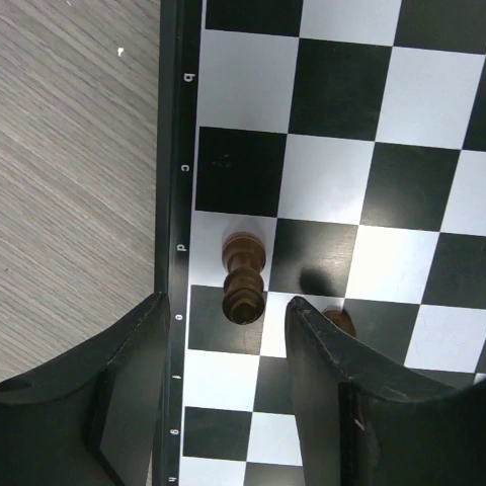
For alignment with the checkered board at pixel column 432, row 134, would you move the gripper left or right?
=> Right.
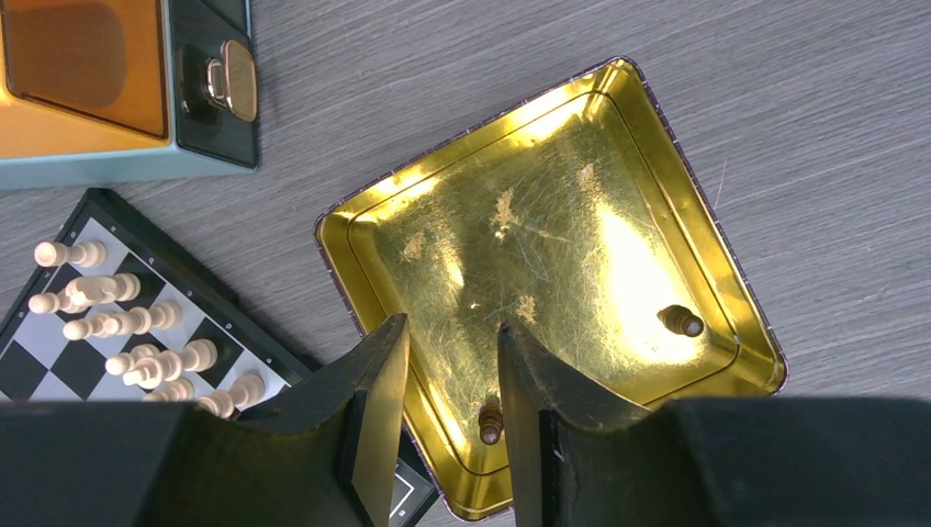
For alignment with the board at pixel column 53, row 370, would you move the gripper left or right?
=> Left.
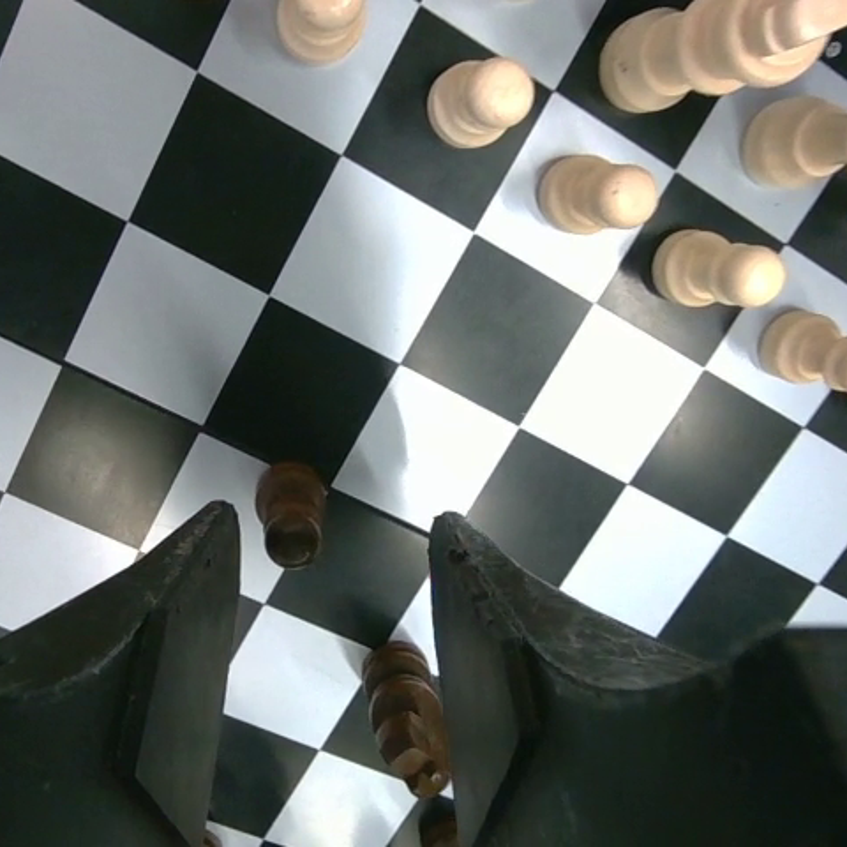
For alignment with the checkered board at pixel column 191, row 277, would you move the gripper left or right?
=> Left.
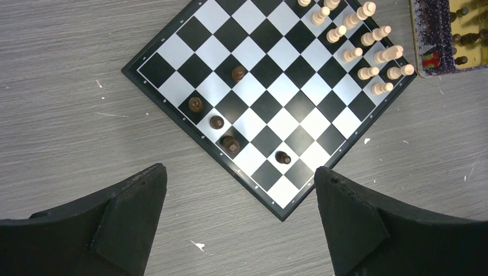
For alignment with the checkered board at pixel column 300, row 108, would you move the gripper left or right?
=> Right.
